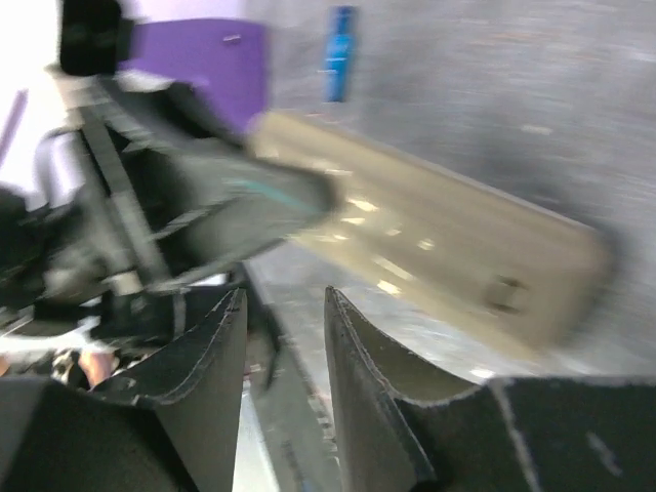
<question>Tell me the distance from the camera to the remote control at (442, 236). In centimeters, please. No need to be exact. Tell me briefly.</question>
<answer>Roughly 15 cm from the viewpoint.</answer>
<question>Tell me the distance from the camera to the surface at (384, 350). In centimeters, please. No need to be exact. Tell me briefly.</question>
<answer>Roughly 9 cm from the viewpoint.</answer>
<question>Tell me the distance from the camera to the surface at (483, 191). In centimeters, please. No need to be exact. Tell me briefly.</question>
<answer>Roughly 14 cm from the viewpoint.</answer>
